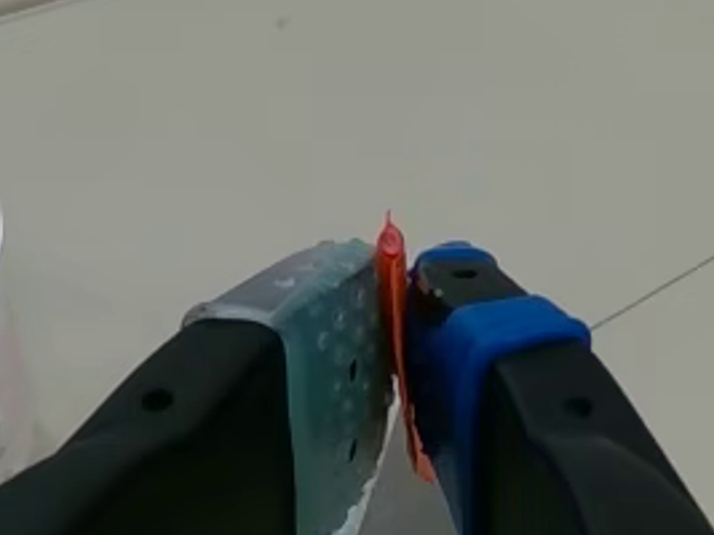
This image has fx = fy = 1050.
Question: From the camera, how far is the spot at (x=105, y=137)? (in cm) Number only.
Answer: 40.7

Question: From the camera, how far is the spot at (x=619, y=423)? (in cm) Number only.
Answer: 8.7

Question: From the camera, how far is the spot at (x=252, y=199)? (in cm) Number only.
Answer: 39.0

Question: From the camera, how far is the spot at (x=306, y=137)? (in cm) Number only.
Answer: 41.2

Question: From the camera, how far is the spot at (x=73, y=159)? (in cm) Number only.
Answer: 40.0

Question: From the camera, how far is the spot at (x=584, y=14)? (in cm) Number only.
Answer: 47.1

